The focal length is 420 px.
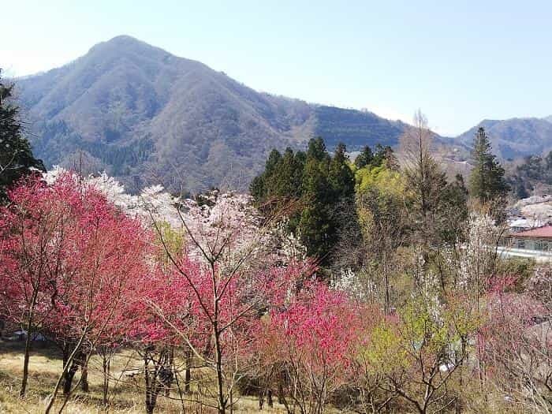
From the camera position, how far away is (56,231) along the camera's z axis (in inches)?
309

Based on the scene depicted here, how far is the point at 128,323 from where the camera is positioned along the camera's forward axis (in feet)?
25.4

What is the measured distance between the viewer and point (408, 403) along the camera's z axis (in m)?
12.8

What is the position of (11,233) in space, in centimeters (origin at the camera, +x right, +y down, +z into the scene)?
(-687, 68, 1078)

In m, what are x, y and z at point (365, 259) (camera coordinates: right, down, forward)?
(4.22, 2.49, 19.59)

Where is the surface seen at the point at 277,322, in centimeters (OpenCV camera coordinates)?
(3, 246, 888)

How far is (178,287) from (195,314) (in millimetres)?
668

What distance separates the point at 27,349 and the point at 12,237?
3.36 meters

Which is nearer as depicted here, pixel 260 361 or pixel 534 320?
pixel 260 361

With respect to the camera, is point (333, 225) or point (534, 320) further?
point (333, 225)

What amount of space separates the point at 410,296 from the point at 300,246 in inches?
216

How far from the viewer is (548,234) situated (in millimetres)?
27562

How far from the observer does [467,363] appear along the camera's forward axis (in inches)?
469

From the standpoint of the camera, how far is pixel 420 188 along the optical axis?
68.3 feet

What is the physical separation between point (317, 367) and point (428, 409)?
240 inches

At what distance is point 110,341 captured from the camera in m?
7.79

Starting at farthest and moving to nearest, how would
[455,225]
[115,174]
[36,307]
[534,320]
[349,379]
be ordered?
[115,174]
[455,225]
[534,320]
[349,379]
[36,307]

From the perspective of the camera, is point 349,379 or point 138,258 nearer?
point 138,258

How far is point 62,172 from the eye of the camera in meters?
15.6

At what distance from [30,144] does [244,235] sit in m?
12.3

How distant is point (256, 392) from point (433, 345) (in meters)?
7.26

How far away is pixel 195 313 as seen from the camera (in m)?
8.01

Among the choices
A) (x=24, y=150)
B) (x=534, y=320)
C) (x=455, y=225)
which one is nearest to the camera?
(x=534, y=320)
